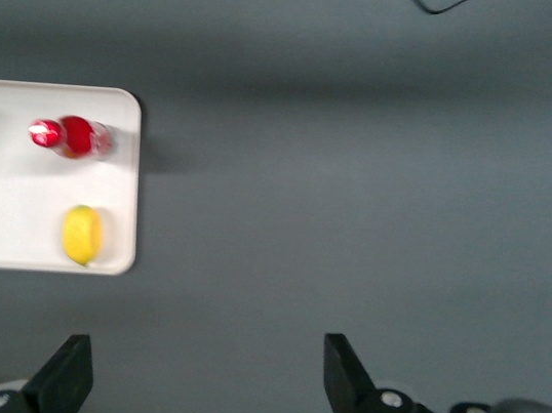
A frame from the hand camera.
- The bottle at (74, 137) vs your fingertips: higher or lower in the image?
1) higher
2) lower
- 1
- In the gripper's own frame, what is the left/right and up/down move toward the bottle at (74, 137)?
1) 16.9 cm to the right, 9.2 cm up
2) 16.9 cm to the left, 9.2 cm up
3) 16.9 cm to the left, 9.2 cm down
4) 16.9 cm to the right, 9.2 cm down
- 2
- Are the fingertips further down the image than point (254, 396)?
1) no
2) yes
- 1
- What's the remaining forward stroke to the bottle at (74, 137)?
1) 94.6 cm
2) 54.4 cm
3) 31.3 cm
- 3
